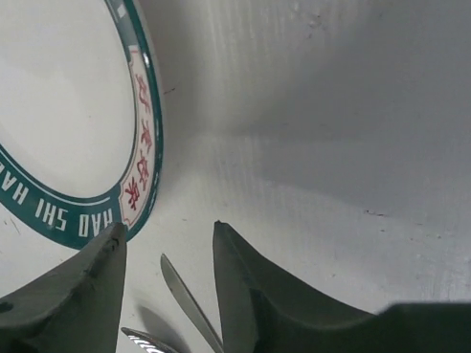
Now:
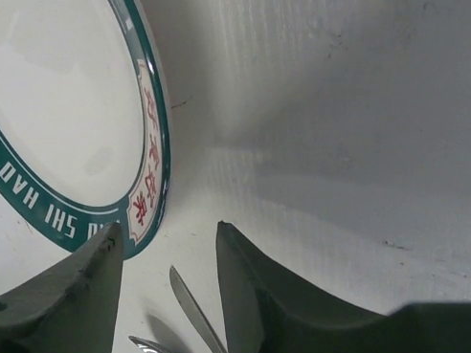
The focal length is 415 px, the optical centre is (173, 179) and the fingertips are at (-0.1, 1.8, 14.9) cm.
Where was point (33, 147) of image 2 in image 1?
[22, 142]
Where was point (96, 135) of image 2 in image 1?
[86, 126]
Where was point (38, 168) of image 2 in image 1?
[28, 163]
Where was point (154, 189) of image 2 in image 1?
[147, 173]
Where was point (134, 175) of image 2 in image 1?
[125, 163]
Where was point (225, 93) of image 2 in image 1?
[213, 77]
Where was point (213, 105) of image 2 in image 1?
[202, 90]
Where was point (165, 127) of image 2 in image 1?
[158, 111]
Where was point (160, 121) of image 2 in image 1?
[153, 104]
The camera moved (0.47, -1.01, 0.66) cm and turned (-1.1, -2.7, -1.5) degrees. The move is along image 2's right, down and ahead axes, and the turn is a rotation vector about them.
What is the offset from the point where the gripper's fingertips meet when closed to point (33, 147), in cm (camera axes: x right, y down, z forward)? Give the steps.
Match in image 1: (22, 142)
Lens distortion: small
Without the rotation = (22, 142) rotated by (1.1, 2.7, 1.5) degrees = (45, 131)
Disparity in y = 131 − 147 = -16 px
Pixels from centre = 131 − 179 = -48 px
Depth = (focal length × move down − pixels from centre × move ahead) / disparity = (415 × (-1.01) − (-48) × 0.66) / (-16) = (-419.15 − (-31.68)) / (-16) = -387.47 / (-16) = 24.2 cm
Right of the camera = (x − centre x) × depth / focal length = (33 − 173) × 24.2 / 415 = -8.2 cm
Down from the camera = (y − centre y) × depth / focal length = (147 − 179) × 24.2 / 415 = -1.9 cm
From the fingertips = (right, down, depth) − fingertips = (-8.2, -1.9, 24.2) − (-0.1, 1.8, 14.9) = (-8.1, -3.7, 9.3) cm
Between the fingers? no
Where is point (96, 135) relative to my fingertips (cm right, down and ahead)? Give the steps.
Match in image 1: (86, 126)
Lens distortion: small
Without the rotation = (86, 126) rotated by (1.1, 2.7, 1.5) degrees = (108, 116)
Disparity in y = 116 − 135 = -19 px
Pixels from centre = 116 − 179 = -63 px
Depth = (focal length × move down − pixels from centre × move ahead) / disparity = (415 × (-1.01) − (-63) × 0.66) / (-19) = (-419.15 − (-41.58)) / (-19) = -377.57 / (-19) = 19.9 cm
Right of the camera = (x − centre x) × depth / focal length = (96 − 173) × 19.9 / 415 = -3.7 cm
Down from the camera = (y − centre y) × depth / focal length = (135 − 179) × 19.9 / 415 = -2.1 cm
From the fingertips = (right, down, depth) − fingertips = (-3.7, -2.1, 19.9) − (-0.1, 1.8, 14.9) = (-3.6, -3.9, 5.0) cm
Between the fingers? no
